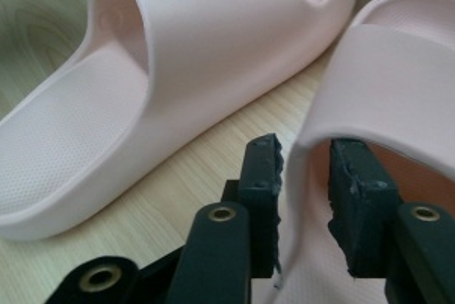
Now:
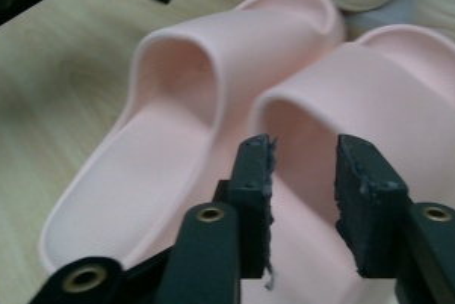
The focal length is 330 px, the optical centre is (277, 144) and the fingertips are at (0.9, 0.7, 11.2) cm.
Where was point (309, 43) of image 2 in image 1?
[289, 13]
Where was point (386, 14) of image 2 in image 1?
out of view
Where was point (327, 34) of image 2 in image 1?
[323, 6]
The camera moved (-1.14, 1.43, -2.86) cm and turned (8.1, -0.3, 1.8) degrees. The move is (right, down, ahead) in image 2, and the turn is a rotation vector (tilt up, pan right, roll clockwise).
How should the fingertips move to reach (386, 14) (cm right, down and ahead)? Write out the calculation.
Same point in image 1: out of view, so can't triangulate
Depth ≈ 26.2 cm
Right of the camera = (x − centre x) × depth ÷ focal length = (386 − 277) × 26.2 ÷ 330 = 8.7 cm
Down from the camera = (y − centre y) × depth ÷ focal length = (14 − 144) × 26.2 ÷ 330 = -10.3 cm
Offset = (right, down, depth) − fingertips = (8.7, -10.3, 26.2) − (0.9, 0.7, 11.2) = (7.8, -11.0, 15.0) cm
Between the fingers? no
